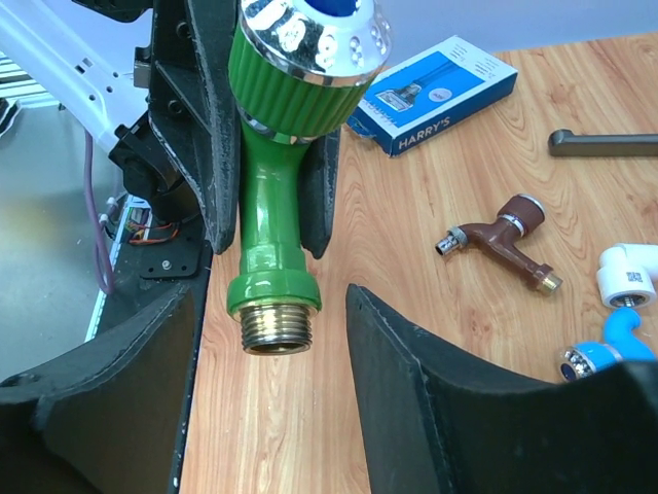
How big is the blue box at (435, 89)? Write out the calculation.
Real size ≈ 20.6 cm
Edges: (356, 131), (496, 58)
Size in pixels = √((496 − 356)² + (131 − 58)²) = 158 px
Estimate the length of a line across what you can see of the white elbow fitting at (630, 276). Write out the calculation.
Real size ≈ 5.5 cm
Edges: (630, 306), (632, 244)
Size in pixels = √((632 − 630)² + (306 − 244)²) = 62 px
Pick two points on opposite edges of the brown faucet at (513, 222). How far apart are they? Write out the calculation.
Real size ≈ 7.3 cm
Edges: (499, 262), (524, 195)
Size in pixels = √((524 − 499)² + (262 − 195)²) = 72 px
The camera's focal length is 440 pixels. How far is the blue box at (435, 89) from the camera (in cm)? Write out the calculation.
Distance = focal length × real size / size in pixels = 440 × 20.6 / 158 = 57.4 cm
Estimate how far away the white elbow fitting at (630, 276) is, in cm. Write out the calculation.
Distance = focal length × real size / size in pixels = 440 × 5.5 / 62 = 39.0 cm
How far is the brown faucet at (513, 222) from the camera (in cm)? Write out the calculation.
Distance = focal length × real size / size in pixels = 440 × 7.3 / 72 = 44.6 cm
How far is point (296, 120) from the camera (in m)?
0.113
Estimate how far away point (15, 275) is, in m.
0.552
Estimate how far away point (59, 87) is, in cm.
40.7
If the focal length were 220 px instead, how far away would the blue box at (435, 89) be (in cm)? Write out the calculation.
Distance = focal length × real size / size in pixels = 220 × 20.6 / 158 = 28.7 cm
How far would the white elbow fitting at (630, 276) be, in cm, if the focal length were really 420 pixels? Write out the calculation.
Distance = focal length × real size / size in pixels = 420 × 5.5 / 62 = 37.3 cm
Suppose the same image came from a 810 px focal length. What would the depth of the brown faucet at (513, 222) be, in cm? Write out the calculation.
Distance = focal length × real size / size in pixels = 810 × 7.3 / 72 = 82.1 cm
